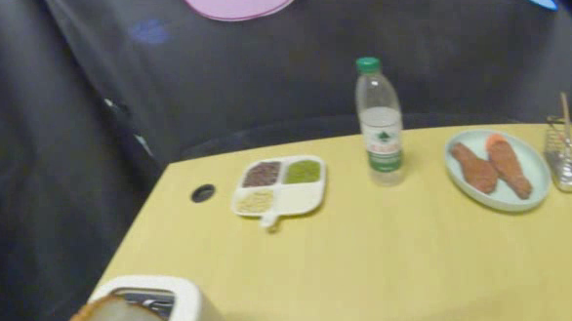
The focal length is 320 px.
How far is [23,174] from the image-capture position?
0.562 metres

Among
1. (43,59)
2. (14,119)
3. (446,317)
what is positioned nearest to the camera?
(446,317)

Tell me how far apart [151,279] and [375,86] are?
15.89 inches

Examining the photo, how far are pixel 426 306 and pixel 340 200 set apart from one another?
0.253 metres

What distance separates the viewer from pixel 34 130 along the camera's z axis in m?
0.589

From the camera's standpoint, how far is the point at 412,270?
38.0 centimetres

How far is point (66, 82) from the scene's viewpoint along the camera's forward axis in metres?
0.658

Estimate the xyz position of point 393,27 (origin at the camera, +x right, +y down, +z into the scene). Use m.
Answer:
(0.266, -0.350, 0.639)

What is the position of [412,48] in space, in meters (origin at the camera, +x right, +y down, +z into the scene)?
(0.309, -0.306, 0.660)

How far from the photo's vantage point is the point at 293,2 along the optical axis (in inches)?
25.19

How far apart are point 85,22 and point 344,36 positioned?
0.623 meters

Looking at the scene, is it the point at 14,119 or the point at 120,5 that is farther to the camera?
the point at 120,5

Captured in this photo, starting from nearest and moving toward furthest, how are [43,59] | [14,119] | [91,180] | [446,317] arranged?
[446,317] < [14,119] < [43,59] < [91,180]

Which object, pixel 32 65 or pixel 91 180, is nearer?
pixel 32 65

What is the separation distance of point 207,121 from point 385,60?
1.622ft

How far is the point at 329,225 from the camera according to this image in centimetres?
48.8

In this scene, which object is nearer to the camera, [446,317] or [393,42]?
[446,317]

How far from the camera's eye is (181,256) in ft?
1.616

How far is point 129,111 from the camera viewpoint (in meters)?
0.797

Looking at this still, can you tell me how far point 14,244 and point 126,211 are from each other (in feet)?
1.129

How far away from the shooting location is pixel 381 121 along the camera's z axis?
469 millimetres

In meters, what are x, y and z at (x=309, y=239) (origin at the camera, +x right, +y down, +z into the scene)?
(0.039, 0.133, 0.471)

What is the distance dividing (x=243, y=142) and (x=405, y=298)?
641 mm
